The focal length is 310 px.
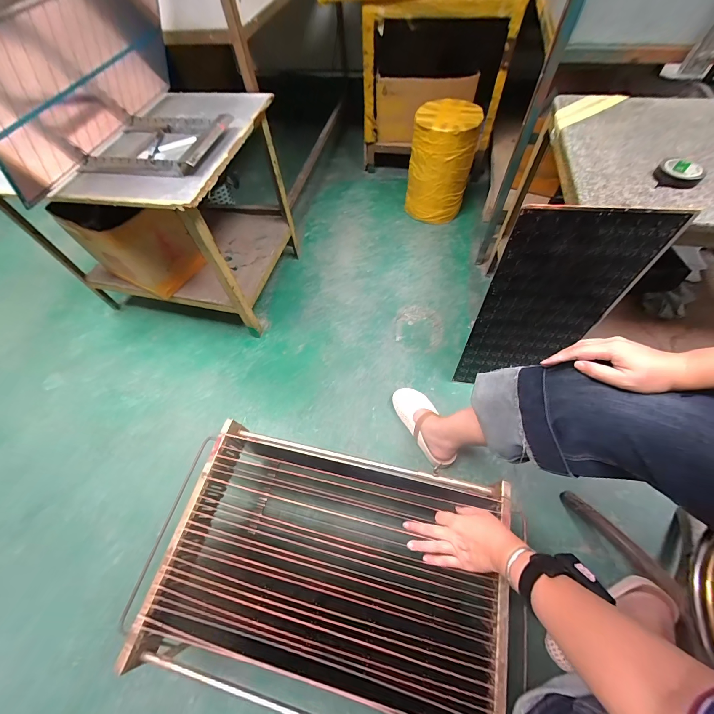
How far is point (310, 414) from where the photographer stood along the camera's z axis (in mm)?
871

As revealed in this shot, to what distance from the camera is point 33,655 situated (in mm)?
655

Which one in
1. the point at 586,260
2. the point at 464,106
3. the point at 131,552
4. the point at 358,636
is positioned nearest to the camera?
the point at 358,636

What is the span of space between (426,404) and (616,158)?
0.63 metres

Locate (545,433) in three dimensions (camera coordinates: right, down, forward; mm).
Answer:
(294, 120, 481)

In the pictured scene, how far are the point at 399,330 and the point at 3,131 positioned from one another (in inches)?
35.37

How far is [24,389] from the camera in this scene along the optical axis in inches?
37.62

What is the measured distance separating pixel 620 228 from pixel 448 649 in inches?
27.00

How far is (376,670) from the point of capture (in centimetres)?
43.4

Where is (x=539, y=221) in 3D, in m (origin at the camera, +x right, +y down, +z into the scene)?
(0.293, -0.217, 0.493)

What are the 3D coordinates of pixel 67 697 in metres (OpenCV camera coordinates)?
(-0.568, 0.668, 0.604)

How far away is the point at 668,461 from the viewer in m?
0.38

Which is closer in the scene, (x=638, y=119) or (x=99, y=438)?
(x=638, y=119)

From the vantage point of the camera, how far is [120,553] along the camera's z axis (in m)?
0.73

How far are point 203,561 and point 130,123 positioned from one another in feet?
3.03

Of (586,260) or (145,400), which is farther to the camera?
(145,400)

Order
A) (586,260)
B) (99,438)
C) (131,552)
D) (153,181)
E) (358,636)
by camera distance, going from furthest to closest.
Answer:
1. (99,438)
2. (131,552)
3. (153,181)
4. (586,260)
5. (358,636)

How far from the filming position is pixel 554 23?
2.525ft

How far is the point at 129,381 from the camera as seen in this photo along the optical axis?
955 millimetres

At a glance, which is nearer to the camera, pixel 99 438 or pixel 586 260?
pixel 586 260

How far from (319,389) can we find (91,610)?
705 millimetres

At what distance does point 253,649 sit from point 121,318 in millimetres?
1067

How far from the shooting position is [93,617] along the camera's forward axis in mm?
672
